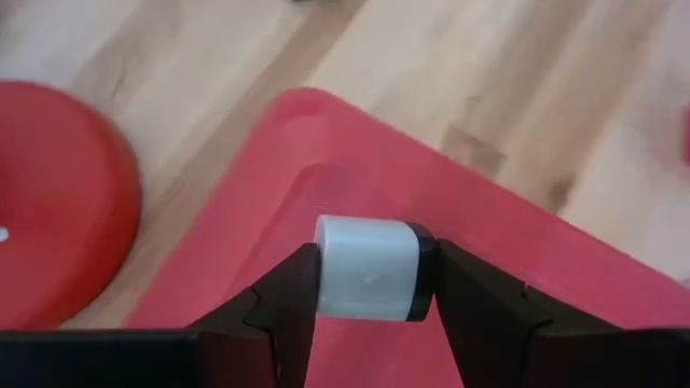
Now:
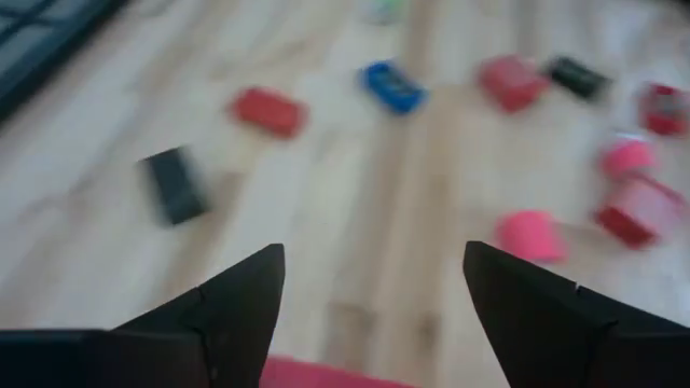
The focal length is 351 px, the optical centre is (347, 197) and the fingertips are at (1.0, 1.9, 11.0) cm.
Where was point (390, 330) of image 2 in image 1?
[514, 178]
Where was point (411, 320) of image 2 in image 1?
[541, 176]
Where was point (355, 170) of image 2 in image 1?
out of view
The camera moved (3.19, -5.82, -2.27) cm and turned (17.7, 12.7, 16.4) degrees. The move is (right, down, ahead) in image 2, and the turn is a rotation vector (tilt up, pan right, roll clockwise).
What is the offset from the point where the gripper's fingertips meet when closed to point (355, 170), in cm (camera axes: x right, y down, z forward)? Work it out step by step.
Match in image 1: out of view, so can't triangulate
Depth ≈ 32.6 cm
Right of the camera = (x - centre x) · depth / focal length = (355 - 347) · 32.6 / 351 = 0.7 cm
Down from the camera = (y - centre y) · depth / focal length = (170 - 197) · 32.6 / 351 = -2.5 cm
Offset = (right, down, depth) - fingertips = (0.7, -2.5, 32.6) - (1.0, 1.9, 11.0) = (-0.3, -4.4, 21.6) cm
Between the fingers? no
